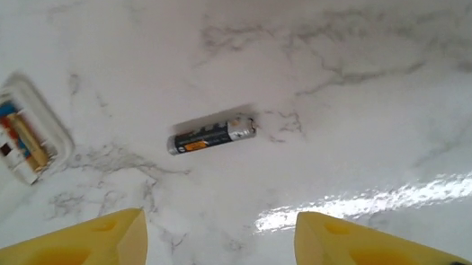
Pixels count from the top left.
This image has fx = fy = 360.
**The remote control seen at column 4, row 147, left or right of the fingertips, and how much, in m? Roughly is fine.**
left: 0.13m

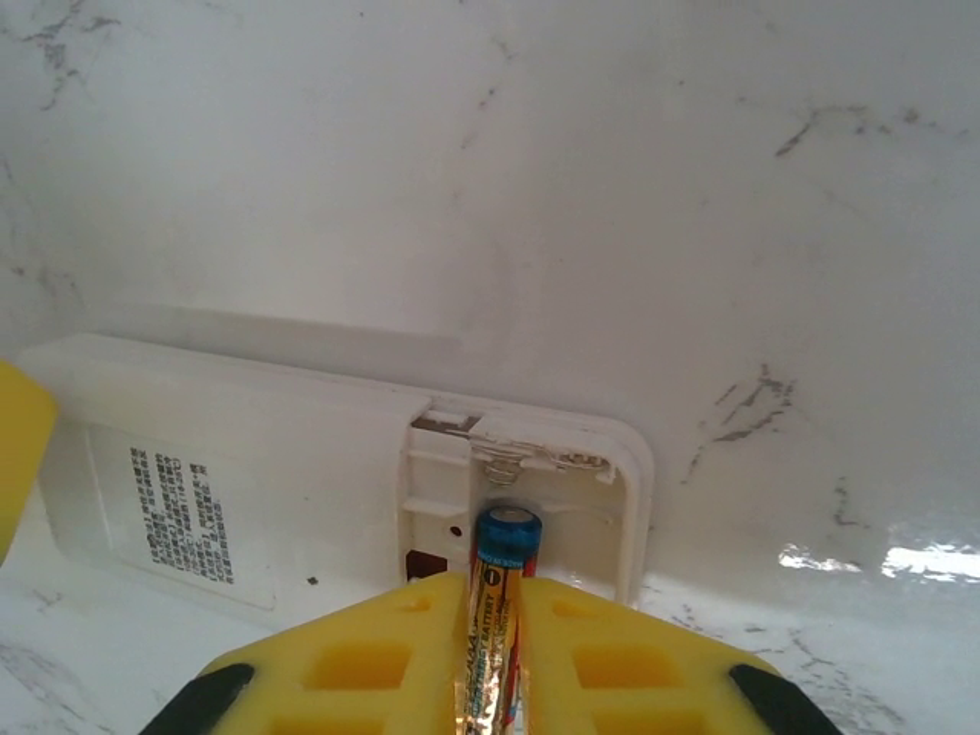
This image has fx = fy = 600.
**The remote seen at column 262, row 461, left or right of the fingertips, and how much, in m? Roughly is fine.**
left: 0.04m

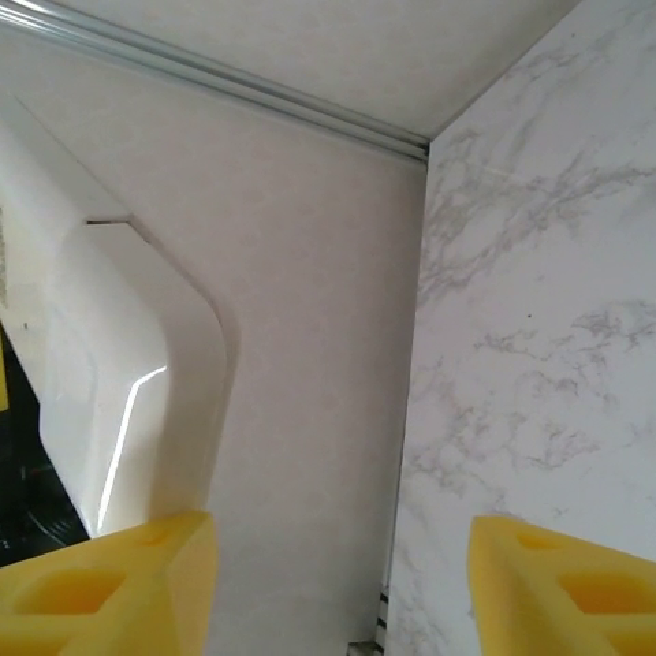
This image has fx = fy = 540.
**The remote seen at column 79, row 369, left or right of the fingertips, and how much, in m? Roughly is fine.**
left: 0.04m

